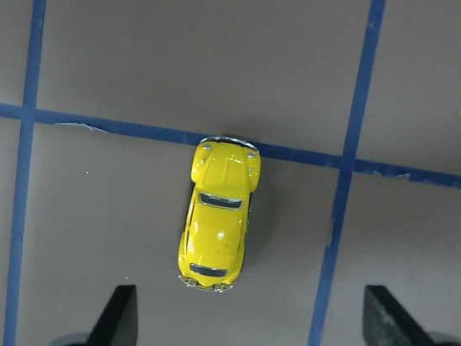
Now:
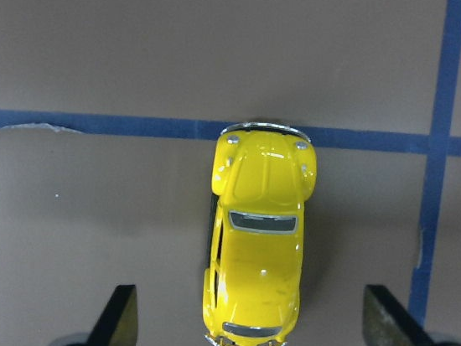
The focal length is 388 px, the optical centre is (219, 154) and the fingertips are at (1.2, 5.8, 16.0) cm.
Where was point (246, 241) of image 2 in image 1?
[208, 212]
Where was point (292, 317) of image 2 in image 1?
[237, 268]
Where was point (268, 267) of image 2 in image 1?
[221, 230]
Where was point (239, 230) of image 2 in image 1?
[204, 205]
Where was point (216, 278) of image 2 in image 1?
[188, 235]
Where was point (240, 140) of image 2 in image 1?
[211, 147]
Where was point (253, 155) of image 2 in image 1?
[218, 158]
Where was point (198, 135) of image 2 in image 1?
[185, 141]
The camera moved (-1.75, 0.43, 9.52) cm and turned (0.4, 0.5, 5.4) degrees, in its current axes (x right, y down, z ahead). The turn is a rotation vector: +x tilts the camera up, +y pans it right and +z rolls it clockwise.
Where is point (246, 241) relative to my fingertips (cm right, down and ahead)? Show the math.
In image 1: (208, 212)
Lens distortion: small
Without the rotation = (208, 212) rotated by (-0.4, -0.5, -5.4) degrees = (210, 216)
Shift in x = 210 - 246 = -36 px
Pixels from centre = 210 - 219 = -9 px
Depth = (focal length * move right - pixels from centre * move ahead) / shift = (388 * (-1.75) - (-9) * 9.52) / (-36) = (-679 - (-85.68)) / (-36) = -593.32 / (-36) = 16.5 cm
Right of the camera = (x - centre x) * depth / focal length = (246 - 219) * 16.5 / 388 = 1.1 cm
Down from the camera = (y - centre y) * depth / focal length = (241 - 154) * 16.5 / 388 = 3.7 cm
Offset = (right, down, depth) - fingertips = (1.1, 3.7, 16.5) - (1.2, 5.8, 16.0) = (-0.1, -2.1, 0.5) cm
Would closing now pinch that exact spot? no
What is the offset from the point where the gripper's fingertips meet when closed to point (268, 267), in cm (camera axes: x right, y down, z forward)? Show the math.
In image 1: (221, 230)
Lens distortion: small
Without the rotation = (221, 230) rotated by (-0.4, -0.5, -5.4) degrees = (225, 232)
Shift in x = 225 - 268 = -43 px
Pixels from centre = 225 - 219 = 6 px
Depth = (focal length * move right - pixels from centre * move ahead) / shift = (388 * (-1.75) - 6 * 9.52) / (-43) = (-679 - 57.12) / (-43) = -736.12 / (-43) = 17.1 cm
Right of the camera = (x - centre x) * depth / focal length = (268 - 219) * 17.1 / 388 = 2.2 cm
Down from the camera = (y - centre y) * depth / focal length = (267 - 154) * 17.1 / 388 = 5.0 cm
Offset = (right, down, depth) - fingertips = (2.2, 5.0, 17.1) - (1.2, 5.8, 16.0) = (1.0, -0.8, 1.1) cm
Would closing now pinch that exact spot? maybe
